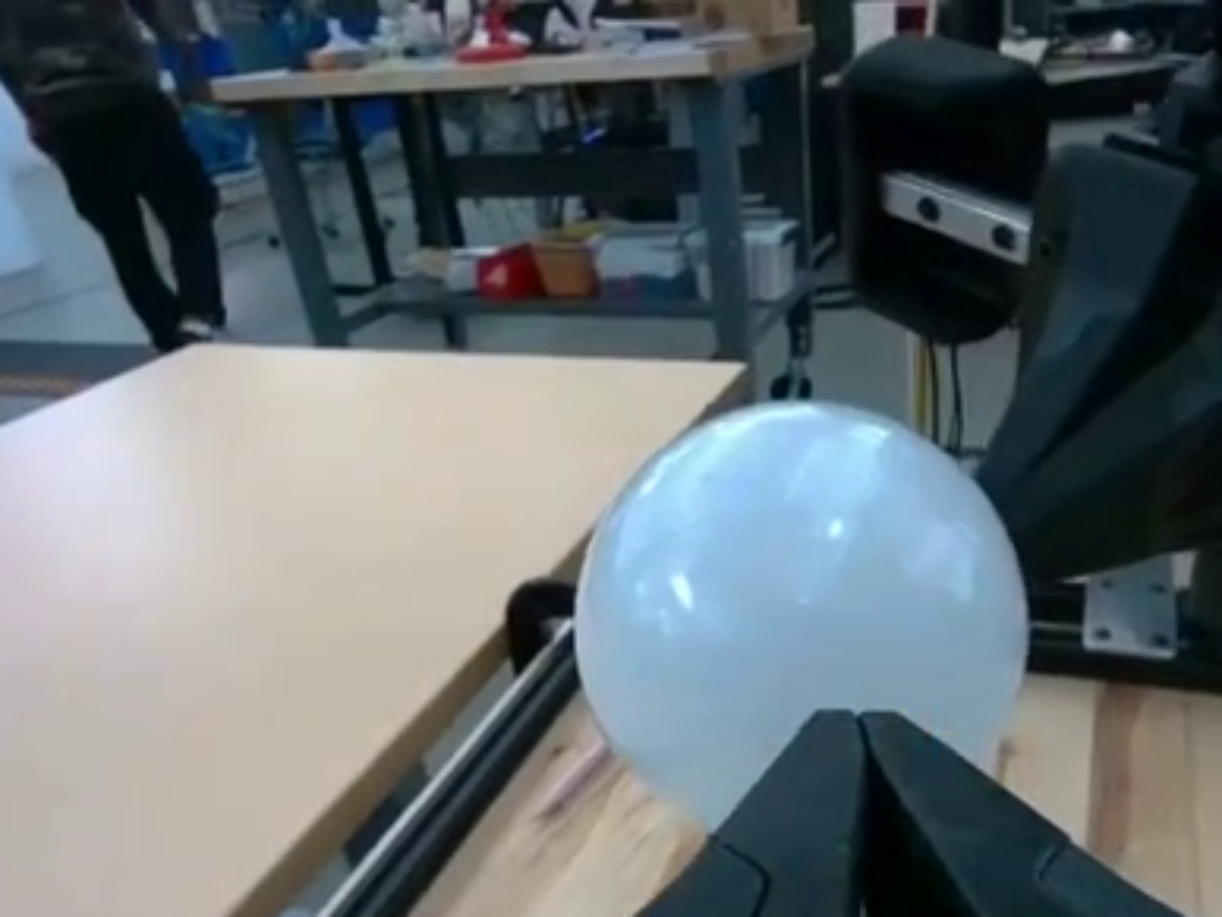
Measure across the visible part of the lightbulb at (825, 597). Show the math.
True size ≈ 5.7 cm
Endpoints: (579, 648), (1014, 559)
Size in pixels = √((1014 - 579)² + (648 - 559)²) = 444 px
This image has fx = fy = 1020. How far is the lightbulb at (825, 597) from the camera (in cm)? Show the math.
Distance = focal length × true size / size in pixels = 1020 × 5.7 / 444 = 13.1 cm
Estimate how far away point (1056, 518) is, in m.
0.158
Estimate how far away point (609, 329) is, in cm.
268.2
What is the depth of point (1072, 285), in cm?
17.6
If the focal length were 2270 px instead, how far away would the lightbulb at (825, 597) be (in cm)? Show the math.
Distance = focal length × true size / size in pixels = 2270 × 5.7 / 444 = 29.1 cm
